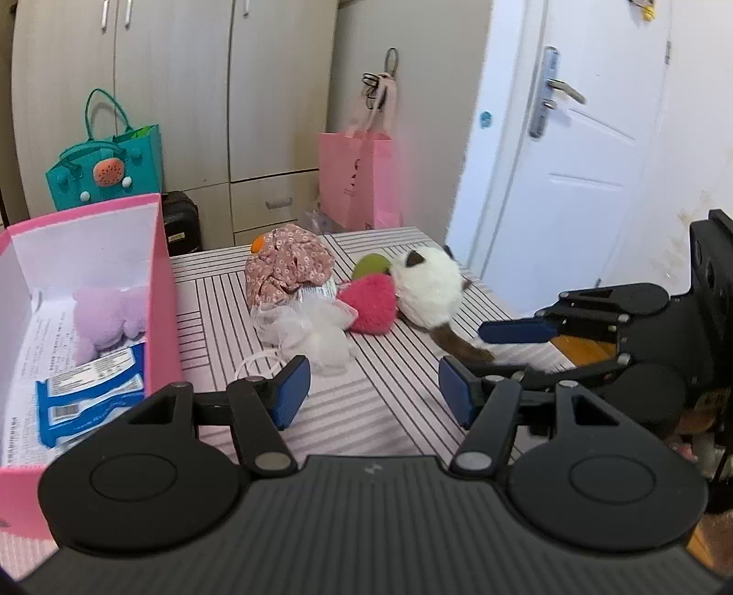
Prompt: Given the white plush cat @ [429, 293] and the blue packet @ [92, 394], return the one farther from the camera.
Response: the white plush cat

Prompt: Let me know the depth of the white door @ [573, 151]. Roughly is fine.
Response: 75 centimetres

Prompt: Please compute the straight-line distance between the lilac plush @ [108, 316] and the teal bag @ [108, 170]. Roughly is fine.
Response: 57 centimetres

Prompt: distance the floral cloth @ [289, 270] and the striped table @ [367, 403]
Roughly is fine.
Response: 15 centimetres

